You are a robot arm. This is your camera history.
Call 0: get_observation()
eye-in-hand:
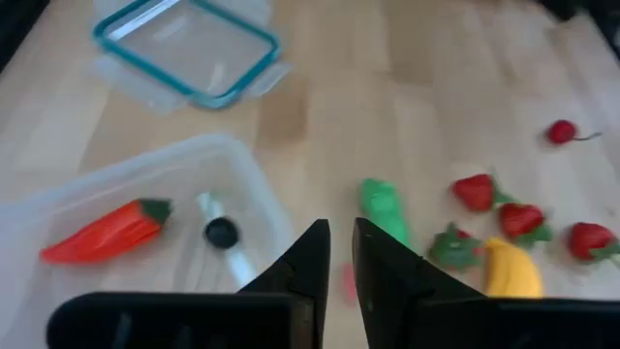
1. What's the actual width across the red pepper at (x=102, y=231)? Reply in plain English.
Around 2.8 cm across.
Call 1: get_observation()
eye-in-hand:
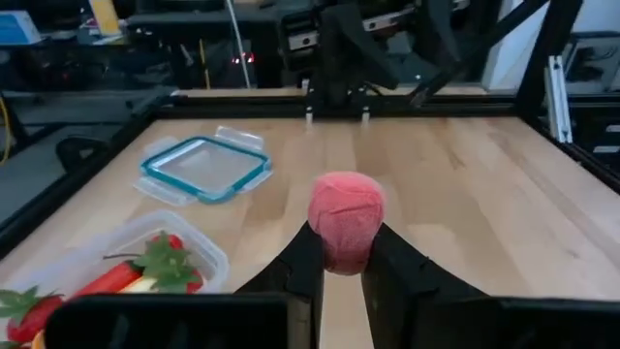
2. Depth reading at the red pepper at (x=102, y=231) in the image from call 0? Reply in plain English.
About 20.9 cm.
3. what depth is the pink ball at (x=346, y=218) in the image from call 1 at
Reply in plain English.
About 8.7 cm from the camera.
